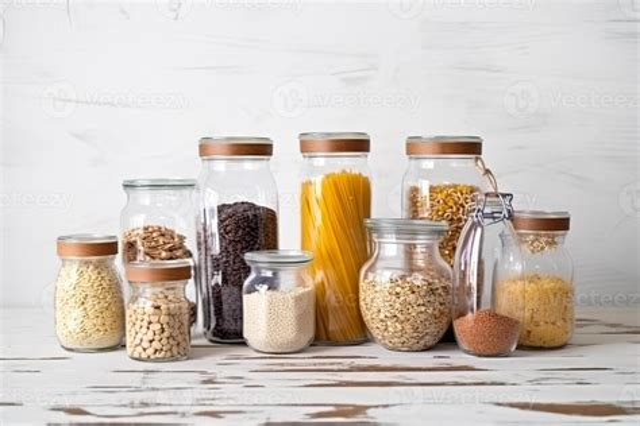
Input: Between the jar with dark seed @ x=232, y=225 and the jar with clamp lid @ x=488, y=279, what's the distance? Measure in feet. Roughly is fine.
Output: approx 1 foot
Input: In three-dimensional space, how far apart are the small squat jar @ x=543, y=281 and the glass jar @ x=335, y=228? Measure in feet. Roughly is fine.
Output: Approximately 1 foot.
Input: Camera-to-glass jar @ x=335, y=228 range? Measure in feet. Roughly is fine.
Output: 6 feet, roughly.
